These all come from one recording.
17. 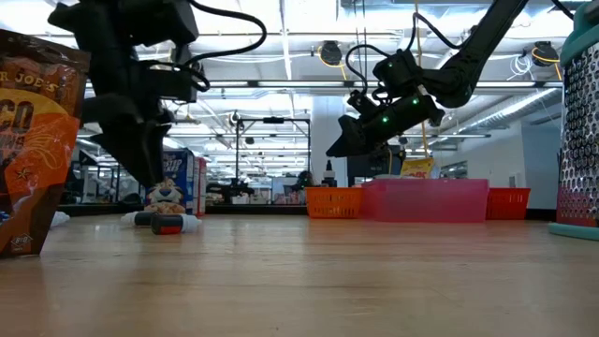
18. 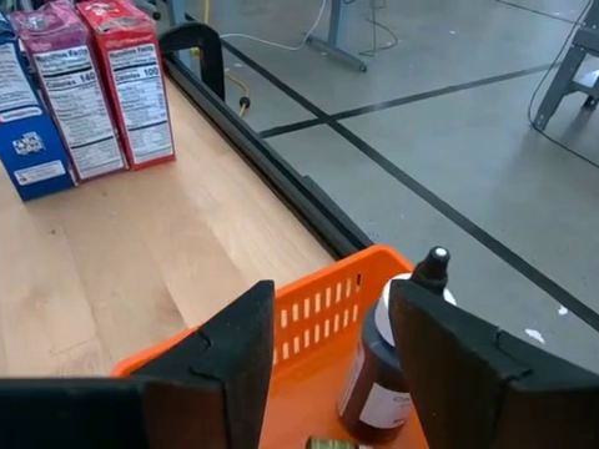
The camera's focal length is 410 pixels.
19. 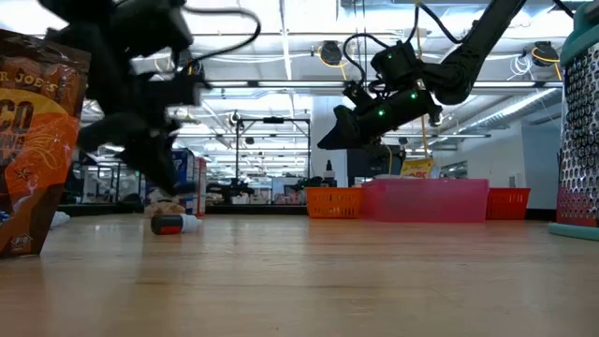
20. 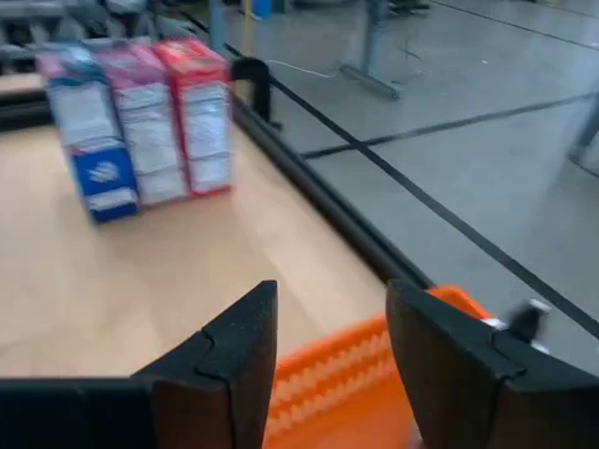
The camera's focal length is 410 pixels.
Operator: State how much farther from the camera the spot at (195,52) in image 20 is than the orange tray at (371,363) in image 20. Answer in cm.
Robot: 10.5
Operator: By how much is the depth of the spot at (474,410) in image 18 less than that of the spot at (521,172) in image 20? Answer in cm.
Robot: 207.6
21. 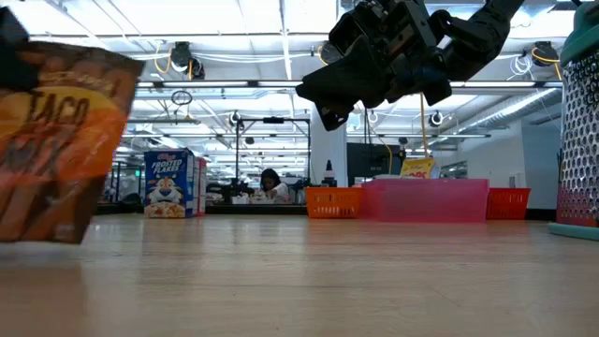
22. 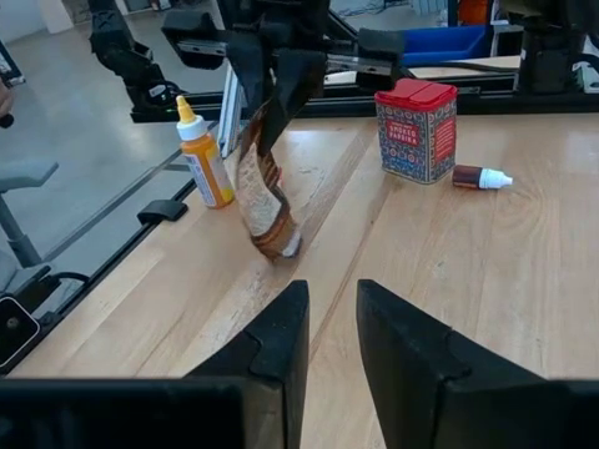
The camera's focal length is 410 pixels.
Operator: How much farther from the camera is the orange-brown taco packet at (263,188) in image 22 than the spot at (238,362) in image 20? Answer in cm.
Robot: 24.8
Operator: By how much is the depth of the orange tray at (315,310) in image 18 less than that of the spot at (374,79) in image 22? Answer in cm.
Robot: 10.7
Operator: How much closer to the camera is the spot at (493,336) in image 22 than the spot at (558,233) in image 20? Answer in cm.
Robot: 150.3
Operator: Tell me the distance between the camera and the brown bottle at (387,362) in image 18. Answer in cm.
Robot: 15.1
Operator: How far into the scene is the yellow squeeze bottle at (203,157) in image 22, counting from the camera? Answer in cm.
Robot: 40.2
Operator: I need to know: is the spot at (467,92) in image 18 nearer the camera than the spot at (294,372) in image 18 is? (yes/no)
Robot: no
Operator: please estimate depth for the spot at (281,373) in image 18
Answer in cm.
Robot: 22.2
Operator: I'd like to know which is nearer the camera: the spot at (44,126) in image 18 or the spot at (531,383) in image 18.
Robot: spot at (531,383) in image 18
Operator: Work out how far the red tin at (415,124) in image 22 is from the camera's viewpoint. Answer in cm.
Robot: 36.2
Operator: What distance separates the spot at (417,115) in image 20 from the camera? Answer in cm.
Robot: 262.6
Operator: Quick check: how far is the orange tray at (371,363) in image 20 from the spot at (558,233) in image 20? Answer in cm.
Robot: 187.5
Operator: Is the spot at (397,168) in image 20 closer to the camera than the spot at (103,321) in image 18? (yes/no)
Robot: no
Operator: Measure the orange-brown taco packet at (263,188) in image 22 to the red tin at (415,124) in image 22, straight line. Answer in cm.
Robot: 15.2
